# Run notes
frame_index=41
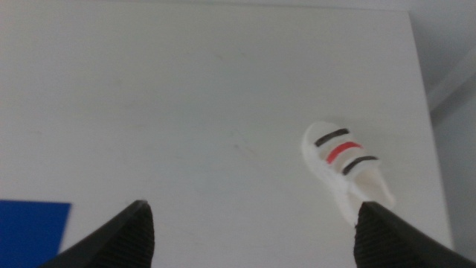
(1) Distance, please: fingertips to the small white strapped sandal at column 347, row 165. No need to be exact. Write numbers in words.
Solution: Two hundred thirty-eight millimetres.
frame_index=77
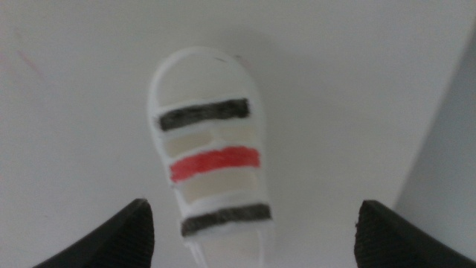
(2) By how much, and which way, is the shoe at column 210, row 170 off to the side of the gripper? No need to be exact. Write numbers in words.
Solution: Eighteen millimetres left.
